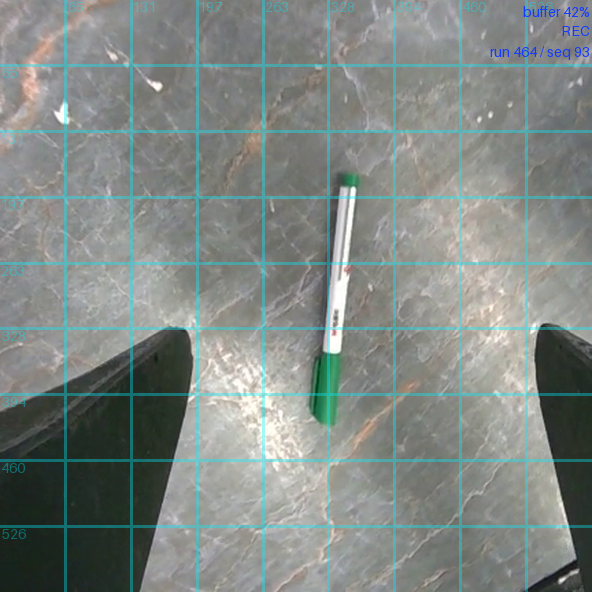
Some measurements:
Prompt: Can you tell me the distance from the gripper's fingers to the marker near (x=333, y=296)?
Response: Approximately 7.1 in

